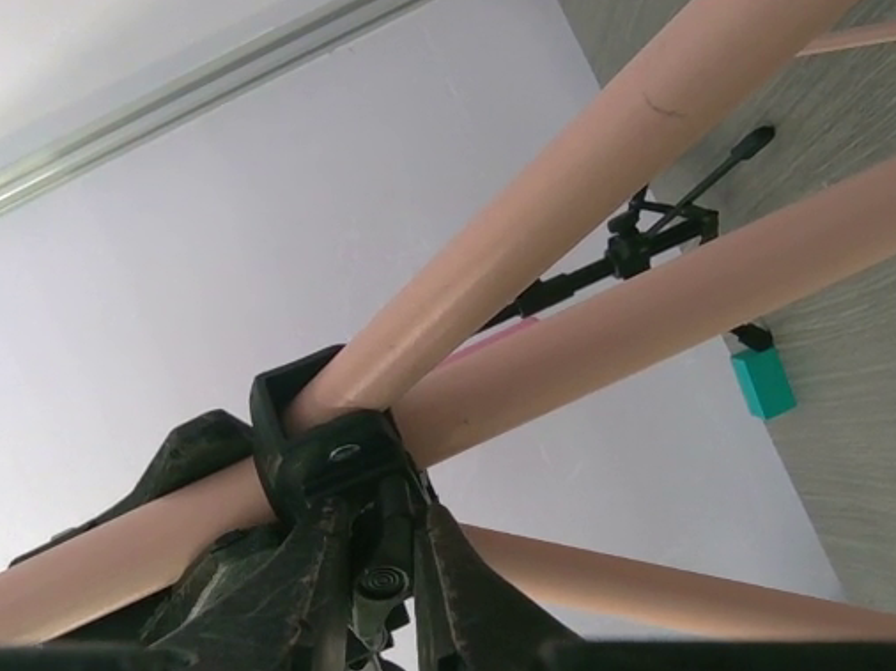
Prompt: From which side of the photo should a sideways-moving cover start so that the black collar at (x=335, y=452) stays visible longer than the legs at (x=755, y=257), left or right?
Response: right

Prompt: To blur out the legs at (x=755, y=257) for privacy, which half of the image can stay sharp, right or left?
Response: left

